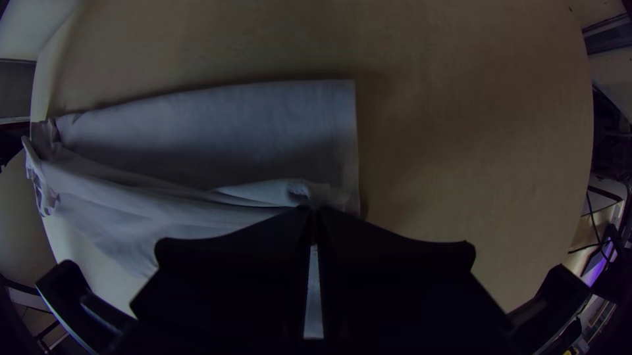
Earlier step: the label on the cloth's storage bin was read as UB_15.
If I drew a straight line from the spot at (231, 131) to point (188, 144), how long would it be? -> about 0.034 metres
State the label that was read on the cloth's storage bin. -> The label on the storage bin was read as UB_15.
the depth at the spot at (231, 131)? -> about 0.127 metres
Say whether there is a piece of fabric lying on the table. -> Yes, a greyish-blue piece of fabric is lying on the table.
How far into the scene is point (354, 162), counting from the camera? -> about 0.123 metres
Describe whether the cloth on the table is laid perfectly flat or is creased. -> Creased and partly folded
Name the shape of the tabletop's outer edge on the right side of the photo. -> Curved, rounded
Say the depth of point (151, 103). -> about 0.137 metres
